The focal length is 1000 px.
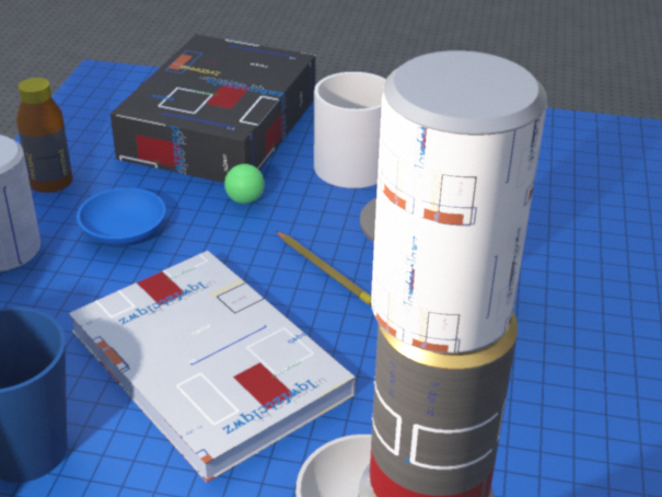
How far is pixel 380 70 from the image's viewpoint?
2.891 meters

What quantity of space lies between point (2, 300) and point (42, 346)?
17.8cm

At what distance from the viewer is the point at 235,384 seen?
0.781 m

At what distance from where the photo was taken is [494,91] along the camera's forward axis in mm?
400

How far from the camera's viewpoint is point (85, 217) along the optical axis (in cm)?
96.8

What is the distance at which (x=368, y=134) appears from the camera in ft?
3.294

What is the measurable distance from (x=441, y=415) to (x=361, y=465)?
27.4 centimetres

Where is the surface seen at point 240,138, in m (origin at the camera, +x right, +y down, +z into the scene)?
(-0.091, -0.111, 1.004)

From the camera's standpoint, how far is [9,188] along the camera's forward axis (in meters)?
0.873

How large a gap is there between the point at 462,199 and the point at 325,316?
48.9cm

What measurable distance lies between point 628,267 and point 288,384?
36.0cm

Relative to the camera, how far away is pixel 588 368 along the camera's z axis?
0.834 metres

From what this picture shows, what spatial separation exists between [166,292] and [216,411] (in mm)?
149

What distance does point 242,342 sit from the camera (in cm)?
82.0

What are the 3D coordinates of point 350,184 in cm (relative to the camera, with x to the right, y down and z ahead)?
(2.0, -6.6, 103.8)

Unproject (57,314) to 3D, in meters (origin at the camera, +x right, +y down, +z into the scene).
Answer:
(-0.240, 0.058, 0.875)

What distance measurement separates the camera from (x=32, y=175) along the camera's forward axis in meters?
1.015
